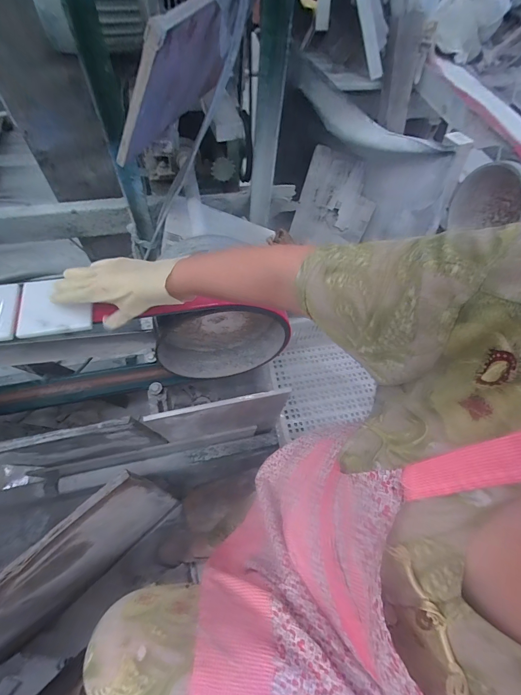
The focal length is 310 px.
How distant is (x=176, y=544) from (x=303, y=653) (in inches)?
30.31

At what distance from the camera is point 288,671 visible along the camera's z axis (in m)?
0.274

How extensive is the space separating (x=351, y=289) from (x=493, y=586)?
0.673ft

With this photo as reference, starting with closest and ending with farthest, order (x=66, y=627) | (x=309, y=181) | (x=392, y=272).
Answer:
(x=392, y=272)
(x=66, y=627)
(x=309, y=181)

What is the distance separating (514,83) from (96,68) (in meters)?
1.652

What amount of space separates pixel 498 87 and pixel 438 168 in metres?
0.767

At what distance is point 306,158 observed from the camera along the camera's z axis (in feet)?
3.998

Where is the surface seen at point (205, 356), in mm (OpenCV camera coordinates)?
(-137, 25, 758)

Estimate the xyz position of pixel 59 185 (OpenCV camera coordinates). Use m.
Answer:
(-0.719, -0.574, 1.114)

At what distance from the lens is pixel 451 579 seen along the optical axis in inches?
7.33

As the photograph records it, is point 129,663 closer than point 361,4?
Yes

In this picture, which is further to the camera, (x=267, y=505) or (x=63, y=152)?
(x=63, y=152)

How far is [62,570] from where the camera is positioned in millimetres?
587

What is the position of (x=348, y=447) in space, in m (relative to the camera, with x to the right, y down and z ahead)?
(0.080, 0.092, 0.276)

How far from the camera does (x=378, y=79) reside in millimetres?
1078

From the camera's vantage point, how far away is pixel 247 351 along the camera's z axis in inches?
30.06

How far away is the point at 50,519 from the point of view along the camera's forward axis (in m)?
0.953

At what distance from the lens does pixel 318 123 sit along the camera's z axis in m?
1.110

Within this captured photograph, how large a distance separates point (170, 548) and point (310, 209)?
4.411ft

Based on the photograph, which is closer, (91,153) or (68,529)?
(68,529)

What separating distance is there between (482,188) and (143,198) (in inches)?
41.16

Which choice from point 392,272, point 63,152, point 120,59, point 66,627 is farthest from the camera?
point 63,152

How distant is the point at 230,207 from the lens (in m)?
0.991
